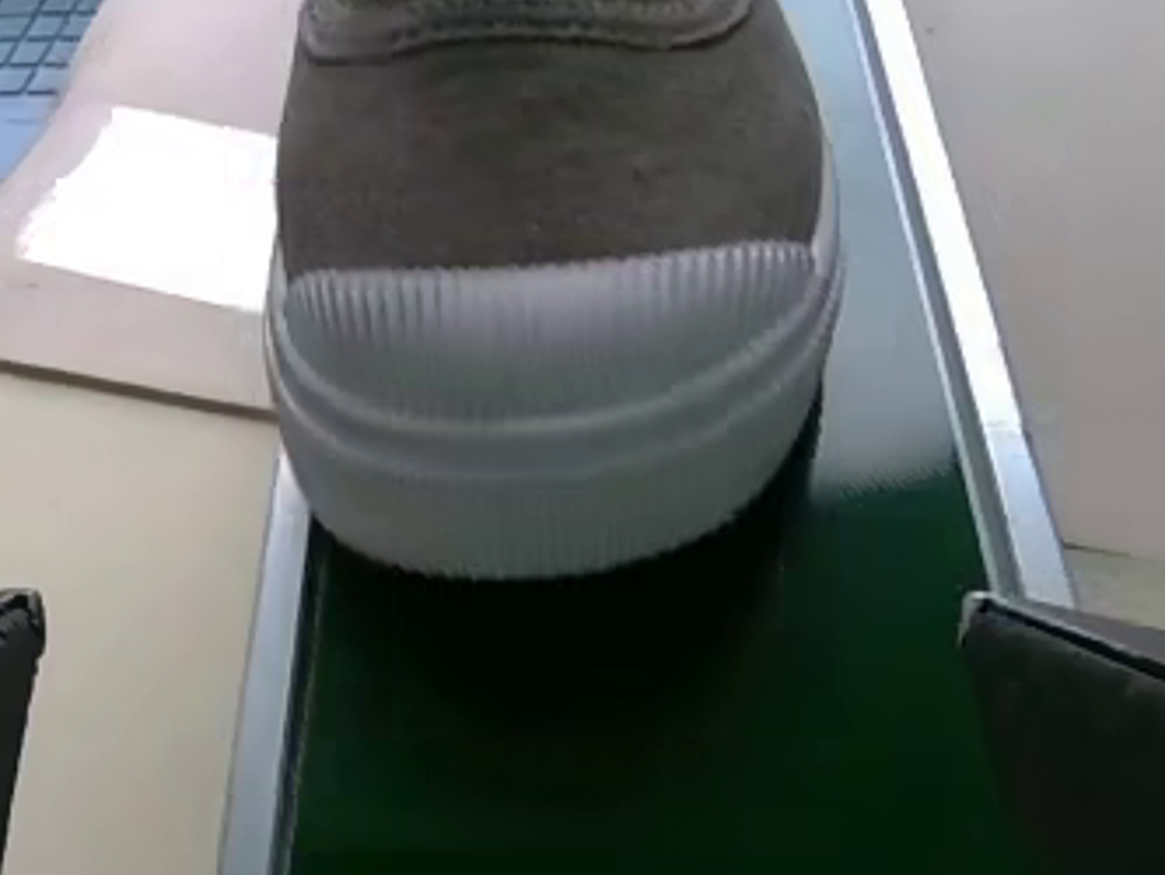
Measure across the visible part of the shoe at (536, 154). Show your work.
Physical span ≈ 6.6 cm
Opposite edges: (281, 154), (823, 154)
Apparent span = 823 - 281 = 542 px
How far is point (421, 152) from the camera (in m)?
0.159
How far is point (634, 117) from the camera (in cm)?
15.5
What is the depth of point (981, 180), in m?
0.290
